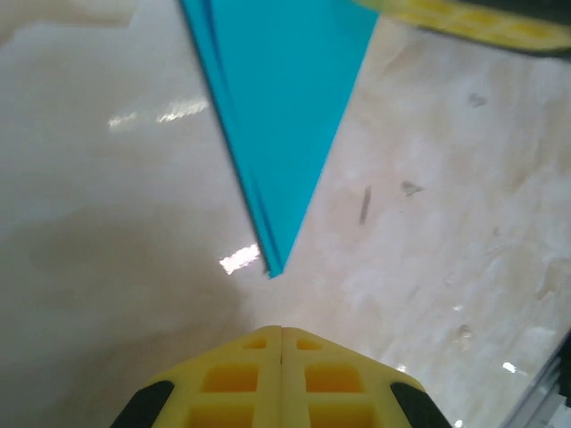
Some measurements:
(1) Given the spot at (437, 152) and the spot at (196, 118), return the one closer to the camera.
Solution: spot at (196, 118)
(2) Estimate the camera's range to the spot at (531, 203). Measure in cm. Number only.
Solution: 19.8
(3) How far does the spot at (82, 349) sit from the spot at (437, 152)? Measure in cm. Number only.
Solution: 13.4
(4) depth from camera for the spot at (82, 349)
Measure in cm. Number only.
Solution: 7.8
